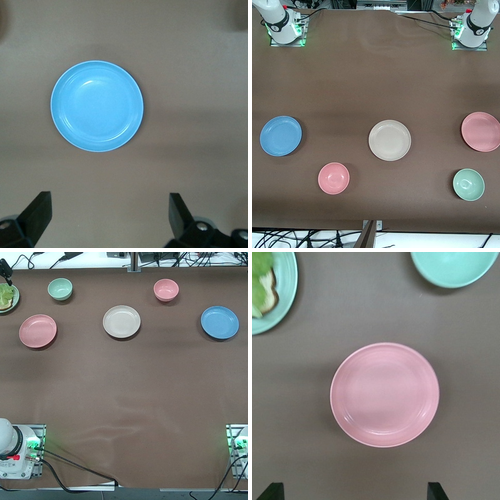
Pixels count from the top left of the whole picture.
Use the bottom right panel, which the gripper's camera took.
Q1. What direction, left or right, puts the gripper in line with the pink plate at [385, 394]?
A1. right

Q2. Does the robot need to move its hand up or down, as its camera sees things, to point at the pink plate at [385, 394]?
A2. up

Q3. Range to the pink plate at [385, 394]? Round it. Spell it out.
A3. eighteen inches

